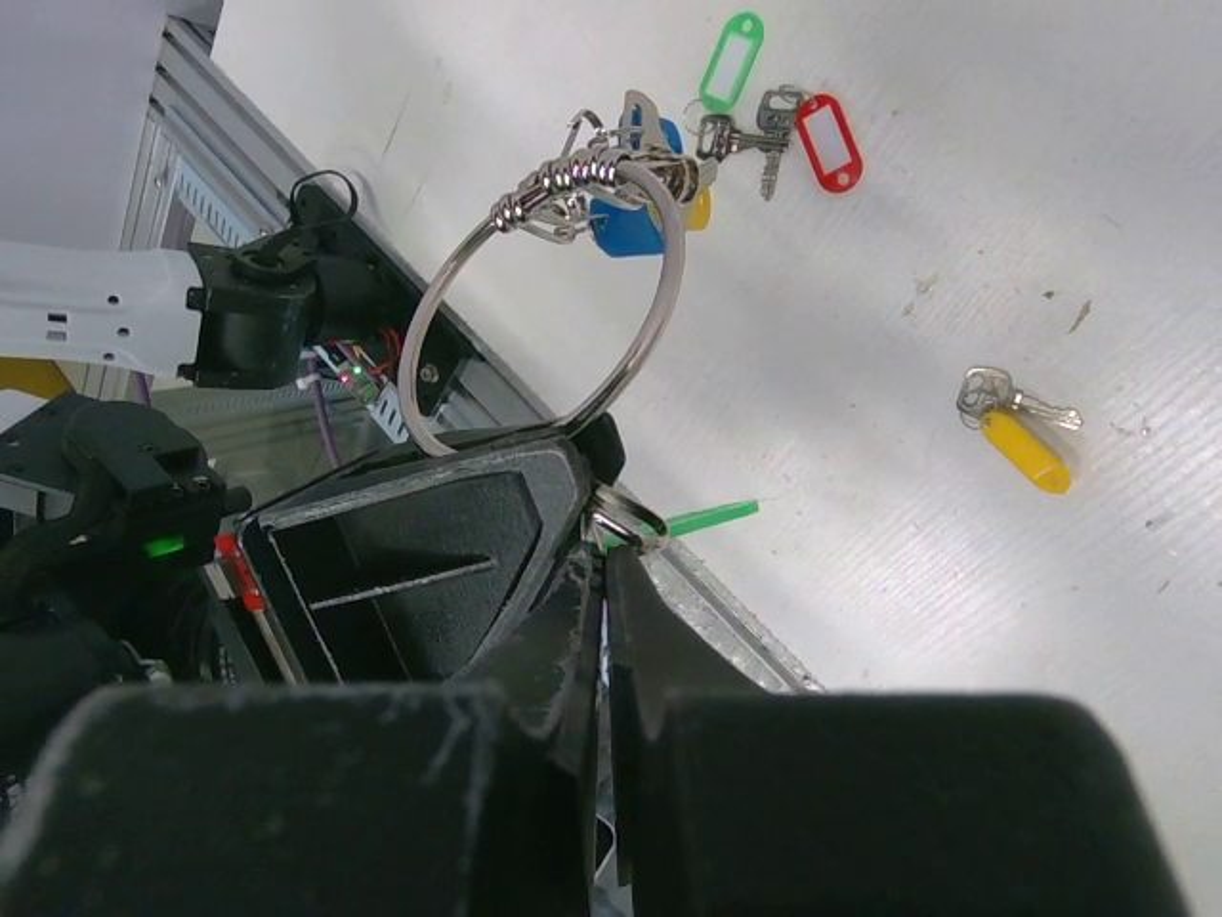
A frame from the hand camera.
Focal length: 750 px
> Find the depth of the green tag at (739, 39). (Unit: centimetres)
37.6 cm
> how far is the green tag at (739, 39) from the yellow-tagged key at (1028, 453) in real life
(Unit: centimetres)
25.0 cm
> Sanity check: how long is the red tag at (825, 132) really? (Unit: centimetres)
4.8 cm
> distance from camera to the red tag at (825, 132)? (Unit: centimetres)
36.3 cm
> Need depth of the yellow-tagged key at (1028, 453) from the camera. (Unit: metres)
0.340 m
